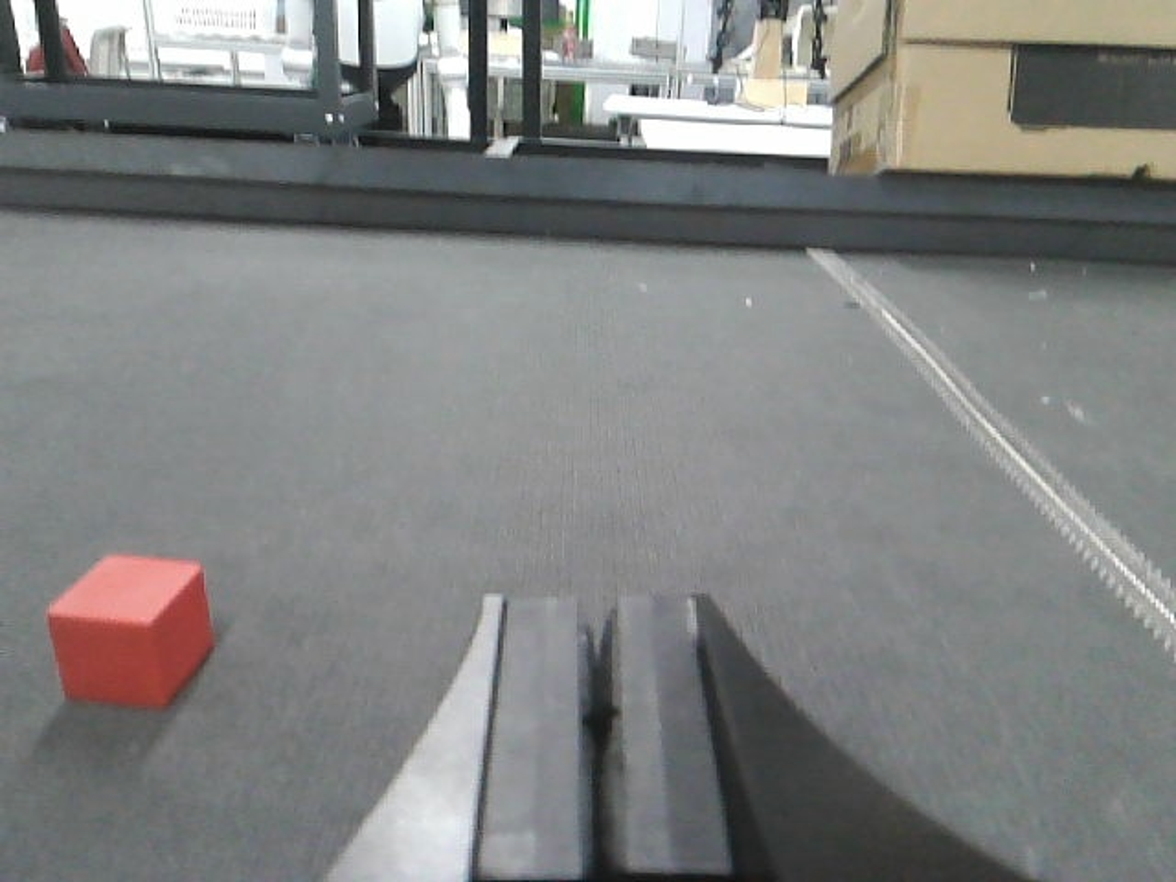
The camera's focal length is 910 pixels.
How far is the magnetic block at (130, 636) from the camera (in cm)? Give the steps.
True size: about 5.2 cm
Opposite edges: (130, 555), (130, 706)
Apparent size = 706 - 555 = 151 px
Depth = focal length * true size / apparent size = 910 * 5.2 / 151 = 31.3 cm
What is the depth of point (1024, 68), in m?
0.891
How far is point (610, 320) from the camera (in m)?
0.723
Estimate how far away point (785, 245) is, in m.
0.974
